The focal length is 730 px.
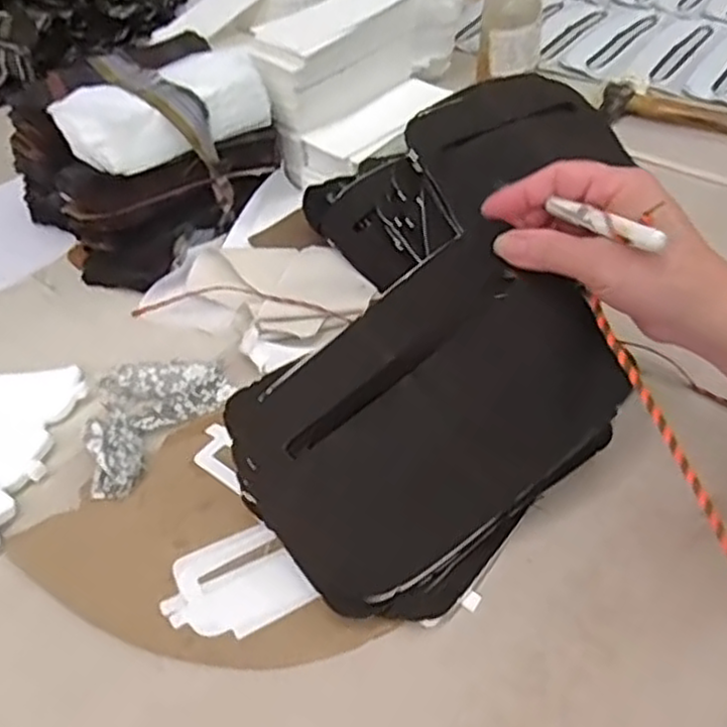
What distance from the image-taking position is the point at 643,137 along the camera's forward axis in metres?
0.675

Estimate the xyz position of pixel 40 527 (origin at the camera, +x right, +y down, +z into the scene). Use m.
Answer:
(-0.178, 0.091, 0.420)

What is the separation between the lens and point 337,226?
0.573m

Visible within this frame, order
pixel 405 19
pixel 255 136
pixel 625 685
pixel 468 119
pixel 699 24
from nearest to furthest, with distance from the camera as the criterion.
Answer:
1. pixel 625 685
2. pixel 468 119
3. pixel 255 136
4. pixel 405 19
5. pixel 699 24

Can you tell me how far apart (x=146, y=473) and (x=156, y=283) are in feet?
0.594

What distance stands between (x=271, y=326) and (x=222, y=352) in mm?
38

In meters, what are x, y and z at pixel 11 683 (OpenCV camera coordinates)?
(-0.165, 0.150, 0.359)

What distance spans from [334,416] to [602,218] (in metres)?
0.174

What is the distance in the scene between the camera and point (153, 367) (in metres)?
0.483

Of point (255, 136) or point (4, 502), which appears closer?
point (4, 502)

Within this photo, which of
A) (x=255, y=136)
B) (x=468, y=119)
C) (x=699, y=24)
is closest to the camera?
(x=468, y=119)

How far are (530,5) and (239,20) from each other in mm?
287

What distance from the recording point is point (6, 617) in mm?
383

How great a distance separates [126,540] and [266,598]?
3.54 inches

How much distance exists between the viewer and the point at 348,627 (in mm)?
359

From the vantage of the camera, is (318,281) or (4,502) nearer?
(4,502)

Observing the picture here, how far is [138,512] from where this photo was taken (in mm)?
421

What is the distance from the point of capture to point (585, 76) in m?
0.769

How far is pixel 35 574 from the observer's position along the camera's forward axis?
1.311ft

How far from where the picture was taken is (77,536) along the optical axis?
0.414m

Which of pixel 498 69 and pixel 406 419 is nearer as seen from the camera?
pixel 406 419

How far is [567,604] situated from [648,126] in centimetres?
51.1

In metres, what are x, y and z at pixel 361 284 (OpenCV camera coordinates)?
(-0.001, -0.059, 0.549)
